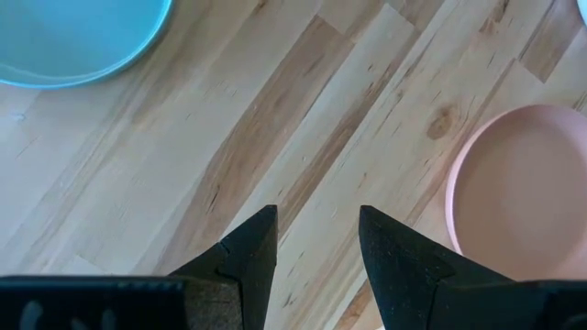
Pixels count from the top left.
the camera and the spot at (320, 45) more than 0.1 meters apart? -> Yes
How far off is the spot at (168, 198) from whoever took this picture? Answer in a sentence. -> In this image, the depth of the spot at (168, 198) is roughly 0.244 meters.
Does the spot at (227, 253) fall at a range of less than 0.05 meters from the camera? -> No
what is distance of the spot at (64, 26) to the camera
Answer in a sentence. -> The estimated depth of the spot at (64, 26) from the camera is 0.226 meters.
